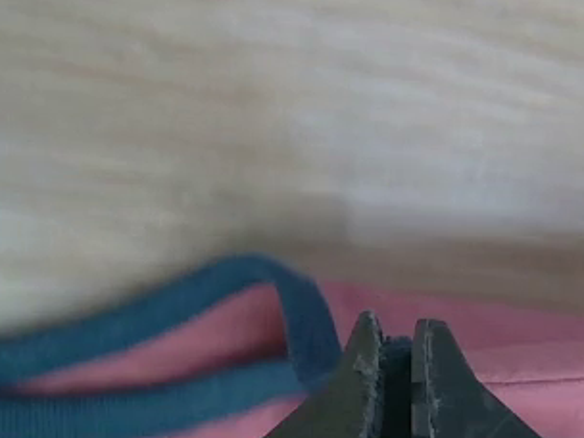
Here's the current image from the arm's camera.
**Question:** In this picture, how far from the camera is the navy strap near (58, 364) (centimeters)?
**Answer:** 20.6 cm.

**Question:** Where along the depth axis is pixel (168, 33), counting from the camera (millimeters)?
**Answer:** 198 mm.

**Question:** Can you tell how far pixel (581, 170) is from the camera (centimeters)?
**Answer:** 21.9 cm.

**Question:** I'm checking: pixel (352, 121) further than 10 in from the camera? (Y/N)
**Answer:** N.

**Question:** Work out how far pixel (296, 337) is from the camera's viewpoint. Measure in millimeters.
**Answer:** 200 mm.

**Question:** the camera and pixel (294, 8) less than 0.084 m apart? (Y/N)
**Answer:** N.

